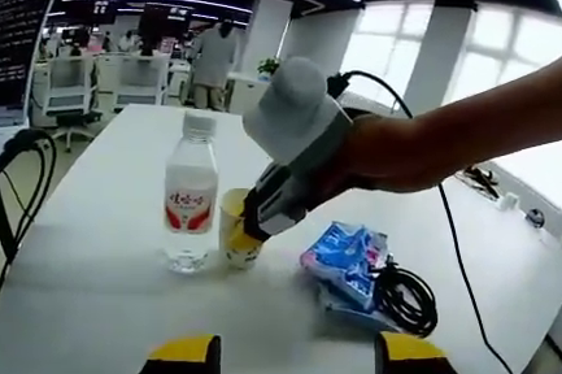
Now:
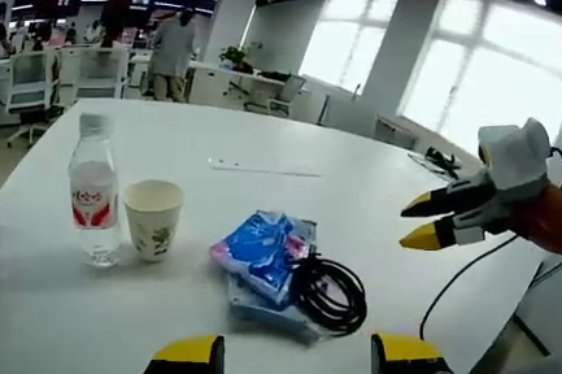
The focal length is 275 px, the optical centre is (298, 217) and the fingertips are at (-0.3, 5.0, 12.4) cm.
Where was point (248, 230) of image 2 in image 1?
[329, 240]
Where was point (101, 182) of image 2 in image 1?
[202, 186]
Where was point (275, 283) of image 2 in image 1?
[363, 290]
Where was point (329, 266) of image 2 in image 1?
[403, 275]
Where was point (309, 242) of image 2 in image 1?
[385, 252]
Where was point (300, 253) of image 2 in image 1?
[377, 263]
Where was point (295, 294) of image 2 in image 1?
[378, 300]
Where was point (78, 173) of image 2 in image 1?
[178, 175]
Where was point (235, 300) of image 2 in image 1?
[330, 306]
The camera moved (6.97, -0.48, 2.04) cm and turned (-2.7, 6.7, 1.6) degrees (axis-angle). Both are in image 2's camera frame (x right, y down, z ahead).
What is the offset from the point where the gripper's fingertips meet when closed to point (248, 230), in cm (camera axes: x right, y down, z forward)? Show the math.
In image 1: (329, 240)
Lens distortion: small
Without the rotation = (329, 240) rotated by (2.7, -6.7, -1.6) degrees = (297, 226)
Shift in x = 297 - 248 = 49 px
Pixels from centre = 297 - 298 = -1 px
Depth = (focal length * move right - pixels from centre * move ahead) / shift = (275 * 6.97 - (-1) * 2.04) / 49 = (1916.75 - (-2.04)) / 49 = 1918.79 / 49 = 39.2 cm
Right of the camera = (x - centre x) * depth / focal length = (248 - 298) * 39.2 / 275 = -7.1 cm
Down from the camera = (y - centre y) * depth / focal length = (230 - 217) * 39.2 / 275 = 1.9 cm
From the fingertips = (right, down, depth) - fingertips = (-7.1, 1.9, 39.2) - (-0.3, 5.0, 12.4) = (-6.8, -3.1, 26.8) cm
Would the fingertips close on that exact spot? no
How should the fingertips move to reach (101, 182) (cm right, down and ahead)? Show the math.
In image 1: (202, 186)
Lens distortion: too large to triangulate
Estimated depth: about 21.2 cm
Right of the camera: about -18.7 cm
Down from the camera: about -3.3 cm
From the fingertips = (right, down, depth) - fingertips = (-18.7, -3.3, 21.2) - (-0.3, 5.0, 12.4) = (-18.4, -8.3, 8.8) cm
Would the fingertips close on that exact spot? no
